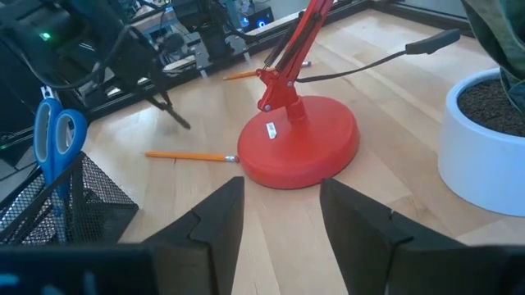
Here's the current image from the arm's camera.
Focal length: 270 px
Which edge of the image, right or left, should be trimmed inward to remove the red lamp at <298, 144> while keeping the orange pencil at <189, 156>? Right
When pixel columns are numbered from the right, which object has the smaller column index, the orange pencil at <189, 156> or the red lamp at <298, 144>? The red lamp
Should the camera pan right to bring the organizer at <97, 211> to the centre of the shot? No
